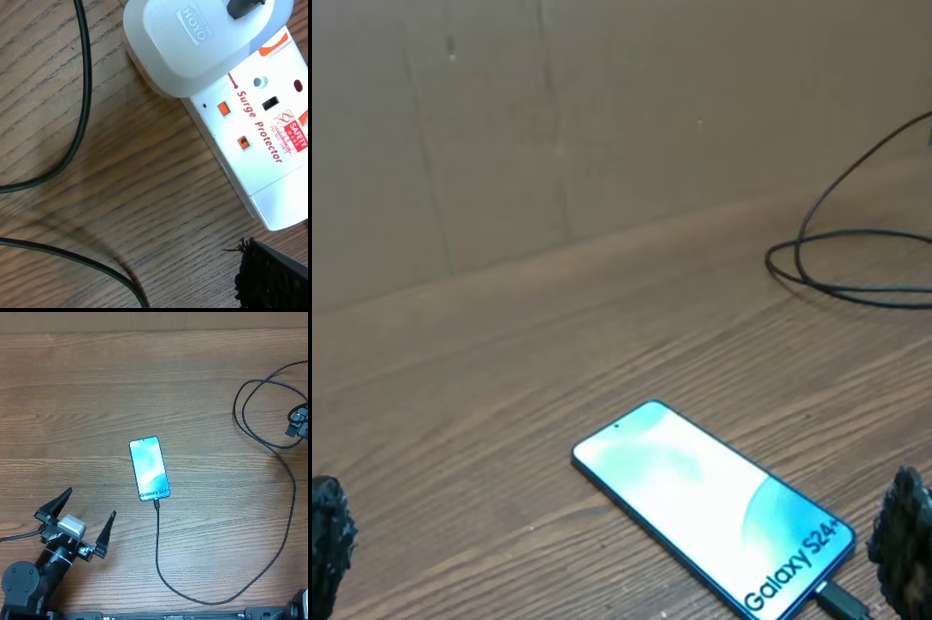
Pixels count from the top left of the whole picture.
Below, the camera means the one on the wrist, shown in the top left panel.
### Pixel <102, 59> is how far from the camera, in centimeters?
It's roughly 16.6 cm from the lens.

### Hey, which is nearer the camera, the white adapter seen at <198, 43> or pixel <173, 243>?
It's the white adapter seen at <198, 43>.

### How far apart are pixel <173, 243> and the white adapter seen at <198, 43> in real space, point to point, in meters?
I get 0.135 m.

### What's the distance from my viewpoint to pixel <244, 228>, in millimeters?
It's roughly 202 mm from the lens.

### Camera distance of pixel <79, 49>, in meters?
It's about 0.163 m away.

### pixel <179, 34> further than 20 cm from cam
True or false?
False

